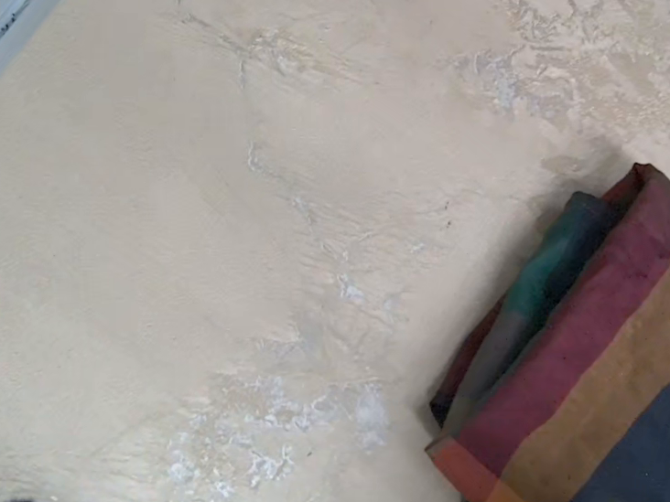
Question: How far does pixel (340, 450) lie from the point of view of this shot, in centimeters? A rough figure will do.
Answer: Approx. 34 cm.

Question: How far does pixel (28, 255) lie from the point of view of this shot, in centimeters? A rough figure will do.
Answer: Approx. 32 cm.

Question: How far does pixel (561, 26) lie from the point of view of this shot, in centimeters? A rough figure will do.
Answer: Approx. 41 cm.

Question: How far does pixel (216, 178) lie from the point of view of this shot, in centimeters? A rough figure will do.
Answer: Approx. 35 cm.

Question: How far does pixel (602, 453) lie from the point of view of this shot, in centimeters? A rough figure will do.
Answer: Approx. 32 cm.

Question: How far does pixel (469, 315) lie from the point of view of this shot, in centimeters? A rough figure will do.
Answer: Approx. 36 cm.

